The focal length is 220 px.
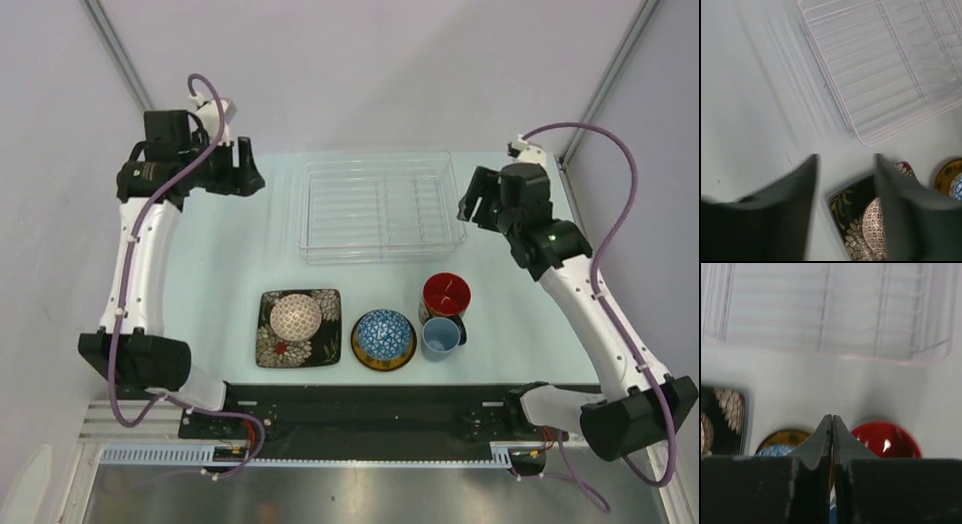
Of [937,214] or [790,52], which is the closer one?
[937,214]

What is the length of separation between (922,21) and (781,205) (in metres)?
0.572

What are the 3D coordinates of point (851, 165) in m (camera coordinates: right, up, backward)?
(0.043, -0.074, -0.459)

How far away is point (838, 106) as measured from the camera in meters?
0.470

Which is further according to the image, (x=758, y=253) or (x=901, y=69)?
(x=901, y=69)

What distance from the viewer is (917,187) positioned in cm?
8.5

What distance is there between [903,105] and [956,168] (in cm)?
18.9

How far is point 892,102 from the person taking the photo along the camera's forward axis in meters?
0.482

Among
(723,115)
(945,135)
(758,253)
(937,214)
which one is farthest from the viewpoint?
(945,135)

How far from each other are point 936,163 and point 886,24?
342 millimetres

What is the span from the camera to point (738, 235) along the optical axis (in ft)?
0.183

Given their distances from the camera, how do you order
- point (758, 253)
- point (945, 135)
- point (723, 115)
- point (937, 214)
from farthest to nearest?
point (945, 135), point (723, 115), point (758, 253), point (937, 214)

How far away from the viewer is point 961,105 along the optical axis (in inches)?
19.58

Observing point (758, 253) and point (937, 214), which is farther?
point (758, 253)

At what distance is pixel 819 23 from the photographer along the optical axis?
0.483 metres

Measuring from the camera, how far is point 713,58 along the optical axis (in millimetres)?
454

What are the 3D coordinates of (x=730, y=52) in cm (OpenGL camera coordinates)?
(-20.5, 16.0, -45.9)

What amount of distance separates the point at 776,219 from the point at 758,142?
0.394 metres

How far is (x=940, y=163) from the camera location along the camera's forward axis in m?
0.479

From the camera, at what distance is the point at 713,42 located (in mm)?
458

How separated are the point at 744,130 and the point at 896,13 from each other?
43.5cm

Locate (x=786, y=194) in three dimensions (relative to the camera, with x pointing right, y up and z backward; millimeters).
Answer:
(-17, -24, -84)

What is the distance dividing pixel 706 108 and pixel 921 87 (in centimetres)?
46.2
